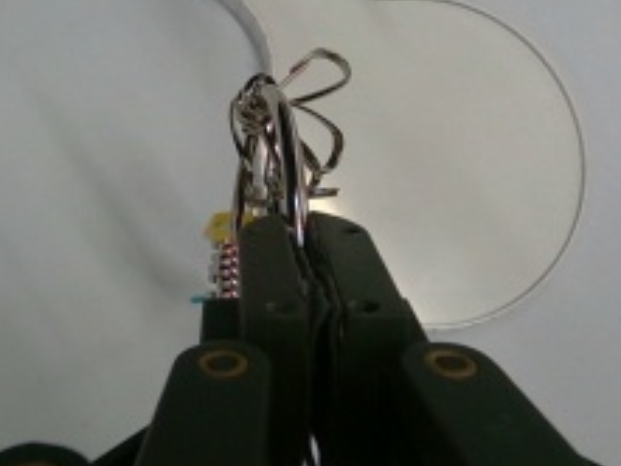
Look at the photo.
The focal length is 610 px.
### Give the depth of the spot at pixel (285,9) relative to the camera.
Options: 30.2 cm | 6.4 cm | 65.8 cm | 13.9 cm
30.2 cm

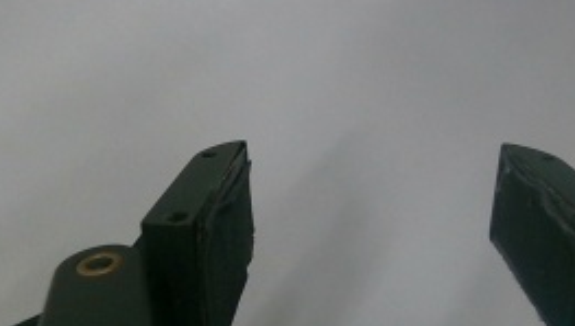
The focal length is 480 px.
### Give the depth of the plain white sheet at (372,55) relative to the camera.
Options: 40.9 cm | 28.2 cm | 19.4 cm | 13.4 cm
19.4 cm

